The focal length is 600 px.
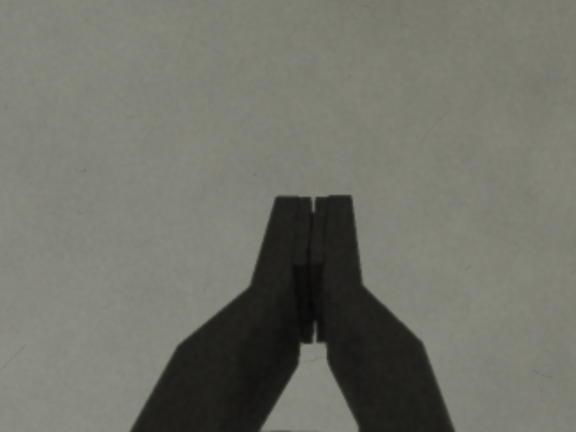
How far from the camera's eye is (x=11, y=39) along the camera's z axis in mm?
198

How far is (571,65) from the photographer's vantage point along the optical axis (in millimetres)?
233

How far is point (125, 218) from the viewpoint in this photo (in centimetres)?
20.8

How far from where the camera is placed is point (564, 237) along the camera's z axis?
0.24 m

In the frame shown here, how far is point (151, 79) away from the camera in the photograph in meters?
0.21

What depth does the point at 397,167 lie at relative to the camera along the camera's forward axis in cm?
22.3

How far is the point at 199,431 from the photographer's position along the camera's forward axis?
3.38 inches

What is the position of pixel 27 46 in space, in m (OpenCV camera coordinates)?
(-0.083, -0.055, 0.199)

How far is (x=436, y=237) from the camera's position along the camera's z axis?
0.746ft

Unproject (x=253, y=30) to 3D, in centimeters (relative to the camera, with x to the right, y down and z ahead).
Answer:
(-1.2, -6.6, 21.1)

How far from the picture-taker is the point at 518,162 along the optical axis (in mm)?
232

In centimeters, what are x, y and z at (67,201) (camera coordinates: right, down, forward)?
(-7.0, -0.6, 20.5)
